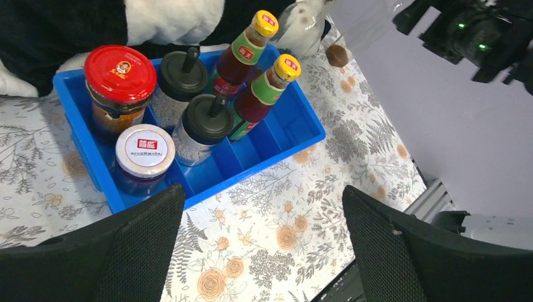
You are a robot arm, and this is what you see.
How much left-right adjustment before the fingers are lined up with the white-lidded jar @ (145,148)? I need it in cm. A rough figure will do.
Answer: left by 13 cm
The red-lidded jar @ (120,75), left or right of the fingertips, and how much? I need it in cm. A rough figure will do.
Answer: left by 15 cm
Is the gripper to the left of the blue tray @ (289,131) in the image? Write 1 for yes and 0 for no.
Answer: 1
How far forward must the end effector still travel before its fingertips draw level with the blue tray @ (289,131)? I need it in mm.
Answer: 291 mm
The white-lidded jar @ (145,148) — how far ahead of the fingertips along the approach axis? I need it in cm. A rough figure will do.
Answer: 11 cm
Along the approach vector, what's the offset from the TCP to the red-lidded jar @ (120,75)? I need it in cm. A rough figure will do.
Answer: 15 cm
